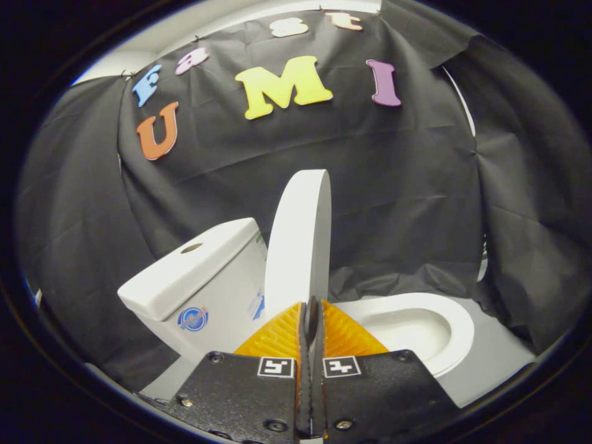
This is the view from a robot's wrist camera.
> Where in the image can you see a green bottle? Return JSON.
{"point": null}
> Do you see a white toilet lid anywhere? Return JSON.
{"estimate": true}
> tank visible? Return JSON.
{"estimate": true}
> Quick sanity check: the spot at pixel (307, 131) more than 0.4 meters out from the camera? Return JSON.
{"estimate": true}
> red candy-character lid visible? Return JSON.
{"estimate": false}
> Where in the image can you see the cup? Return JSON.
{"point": null}
